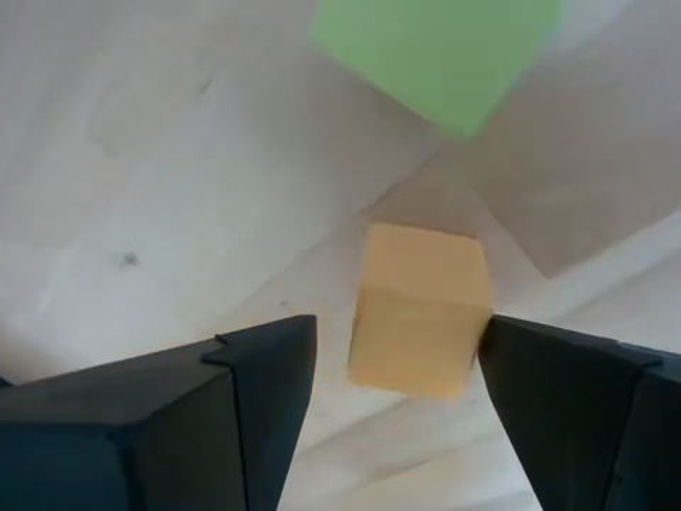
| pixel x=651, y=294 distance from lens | 12.8 centimetres |
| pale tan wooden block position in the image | x=416, y=308 |
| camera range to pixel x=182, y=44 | 11.0 centimetres |
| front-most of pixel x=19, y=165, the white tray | white tray not visible |
